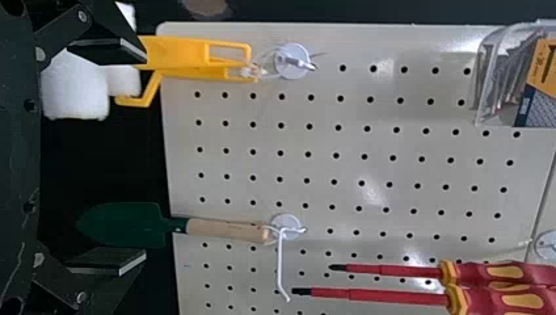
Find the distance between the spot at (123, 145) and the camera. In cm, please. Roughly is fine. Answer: 33cm
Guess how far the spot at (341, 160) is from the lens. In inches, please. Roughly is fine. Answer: 12in
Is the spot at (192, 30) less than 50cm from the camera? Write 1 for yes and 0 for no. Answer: 1
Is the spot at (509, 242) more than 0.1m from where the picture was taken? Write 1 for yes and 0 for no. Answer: 1
